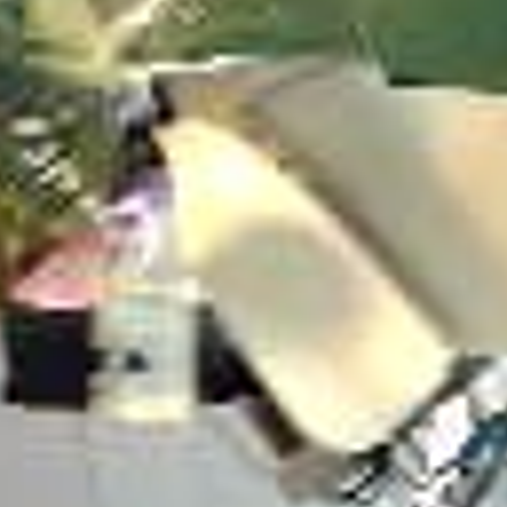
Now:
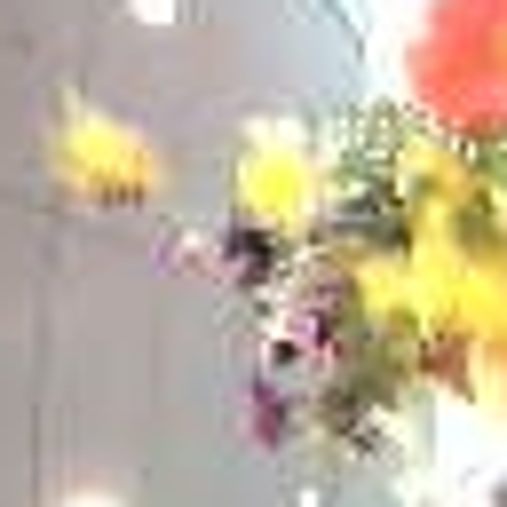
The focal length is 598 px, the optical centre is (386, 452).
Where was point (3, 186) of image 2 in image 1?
hidden
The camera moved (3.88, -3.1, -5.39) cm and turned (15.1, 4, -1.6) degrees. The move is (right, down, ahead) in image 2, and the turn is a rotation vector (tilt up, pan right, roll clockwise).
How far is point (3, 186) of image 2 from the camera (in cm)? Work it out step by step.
In image 1: hidden, so can't triangulate
Estimated depth ≈ 162.8 cm
